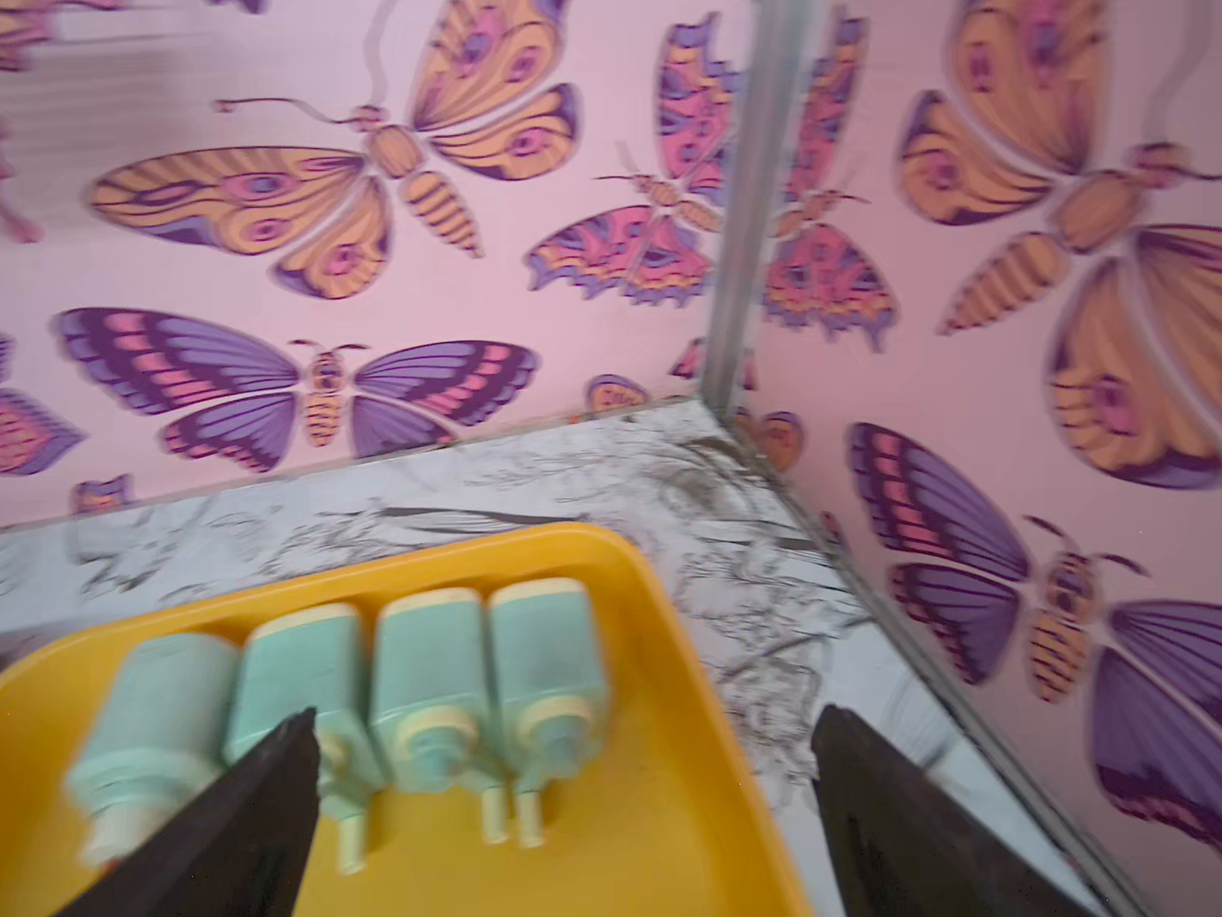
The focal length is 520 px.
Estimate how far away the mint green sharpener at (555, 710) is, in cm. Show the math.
Real size ≈ 5.2 cm
Opposite edges: (500, 717), (609, 705)
Size in pixels = sqrt((609 - 500)^2 + (717 - 705)^2) = 110 px
Distance from the camera = focal length * real size / size in pixels = 520 * 5.2 / 110 = 24.6 cm
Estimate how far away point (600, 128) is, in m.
0.420
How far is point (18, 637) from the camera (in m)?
0.357
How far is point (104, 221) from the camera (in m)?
0.366
